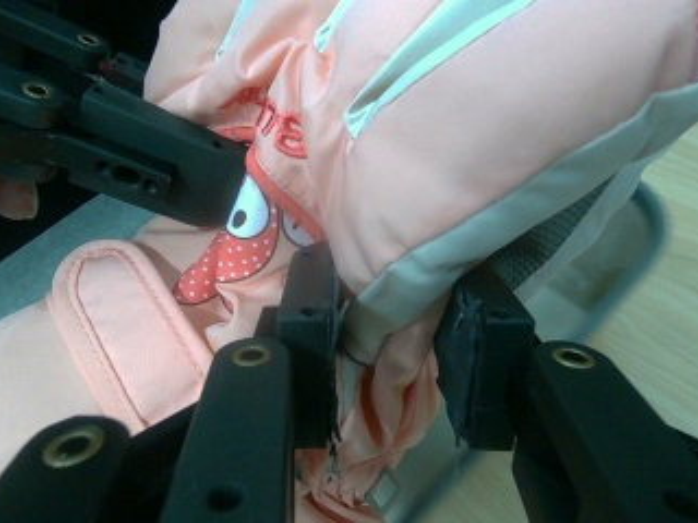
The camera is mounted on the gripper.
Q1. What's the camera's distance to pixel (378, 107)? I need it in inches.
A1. I'd say 3.0 inches.

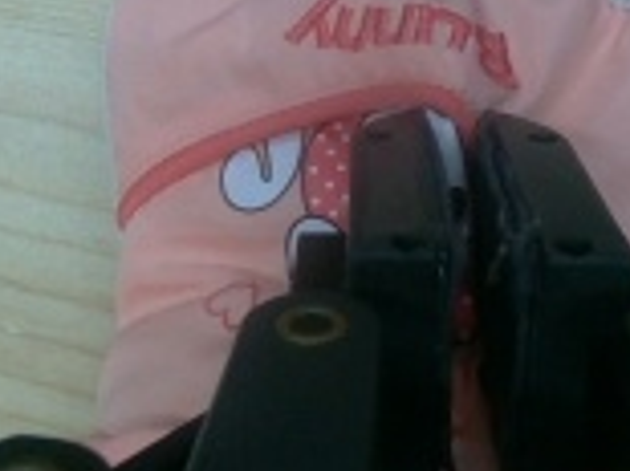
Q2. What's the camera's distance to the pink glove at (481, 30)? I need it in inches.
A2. I'd say 4.6 inches.

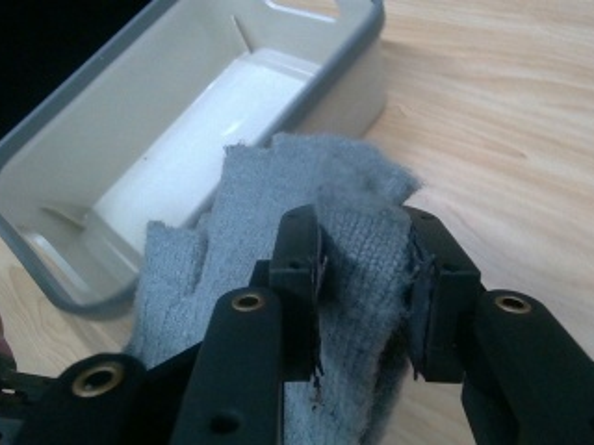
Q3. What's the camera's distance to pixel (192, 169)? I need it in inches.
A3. I'd say 13.8 inches.

